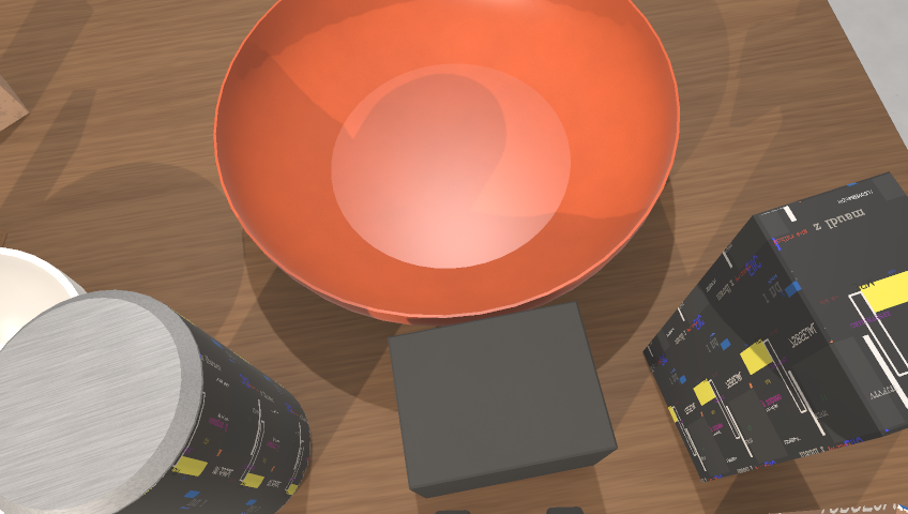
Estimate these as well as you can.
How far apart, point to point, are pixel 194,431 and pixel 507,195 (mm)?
199 millimeters
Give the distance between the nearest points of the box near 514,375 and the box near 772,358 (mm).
35 millimeters
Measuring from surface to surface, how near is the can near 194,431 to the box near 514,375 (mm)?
47 millimeters
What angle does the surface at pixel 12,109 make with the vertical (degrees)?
0 degrees
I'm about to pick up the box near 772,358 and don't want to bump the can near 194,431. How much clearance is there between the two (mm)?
156 millimeters
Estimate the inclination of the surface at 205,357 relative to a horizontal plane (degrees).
89 degrees
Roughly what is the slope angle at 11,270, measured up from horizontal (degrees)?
81 degrees
